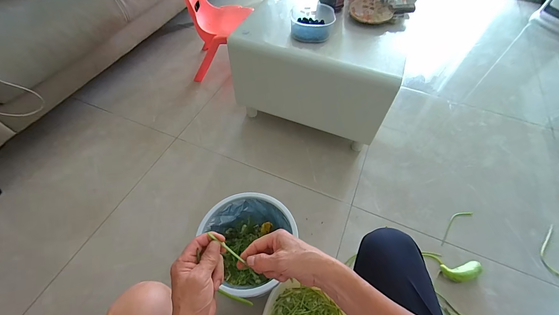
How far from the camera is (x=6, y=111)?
85.0cm

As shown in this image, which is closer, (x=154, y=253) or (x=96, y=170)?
(x=154, y=253)

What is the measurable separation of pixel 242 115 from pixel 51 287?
2.901 feet

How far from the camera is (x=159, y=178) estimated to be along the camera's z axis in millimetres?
980

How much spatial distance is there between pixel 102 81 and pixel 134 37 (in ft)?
0.84

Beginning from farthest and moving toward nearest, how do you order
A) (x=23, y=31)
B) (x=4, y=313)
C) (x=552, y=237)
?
(x=552, y=237)
(x=23, y=31)
(x=4, y=313)

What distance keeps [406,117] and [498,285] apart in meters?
0.71

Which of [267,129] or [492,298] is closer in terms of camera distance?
[492,298]

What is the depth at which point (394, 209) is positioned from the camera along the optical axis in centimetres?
93.8

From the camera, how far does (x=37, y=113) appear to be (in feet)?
2.97

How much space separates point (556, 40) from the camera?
1.55m

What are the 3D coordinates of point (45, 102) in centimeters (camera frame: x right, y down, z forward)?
(-83.9, -19.5, 90.9)

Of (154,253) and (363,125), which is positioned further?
(363,125)

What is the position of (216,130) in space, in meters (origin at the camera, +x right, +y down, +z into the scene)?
(-0.283, -0.120, 1.135)

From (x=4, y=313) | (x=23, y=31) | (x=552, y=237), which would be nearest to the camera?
(x=4, y=313)

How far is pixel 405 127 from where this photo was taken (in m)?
1.19

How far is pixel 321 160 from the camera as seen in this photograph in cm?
104.3

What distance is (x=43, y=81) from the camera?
880 mm

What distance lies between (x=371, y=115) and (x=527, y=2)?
1860 mm

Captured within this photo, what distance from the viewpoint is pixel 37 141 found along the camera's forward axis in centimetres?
96.8

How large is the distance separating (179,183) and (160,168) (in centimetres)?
11.3

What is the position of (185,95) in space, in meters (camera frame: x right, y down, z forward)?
(-0.461, -0.301, 1.246)

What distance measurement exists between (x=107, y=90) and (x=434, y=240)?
4.760ft
